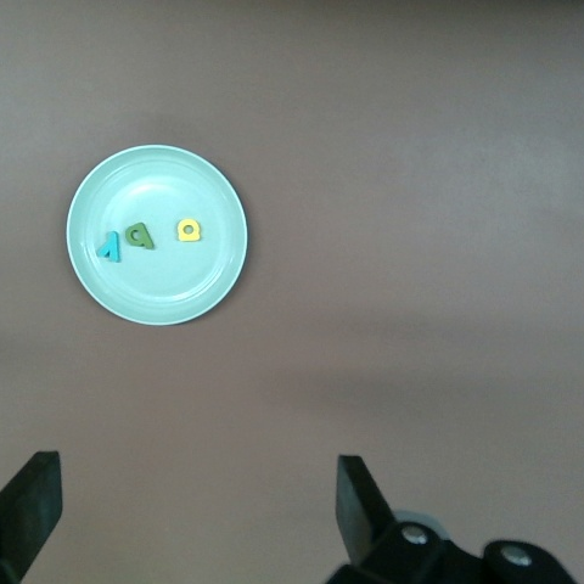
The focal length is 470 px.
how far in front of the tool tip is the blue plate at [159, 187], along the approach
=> 0.384 m
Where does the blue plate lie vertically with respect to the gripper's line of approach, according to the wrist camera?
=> up by 0.135 m
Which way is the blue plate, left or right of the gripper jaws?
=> left
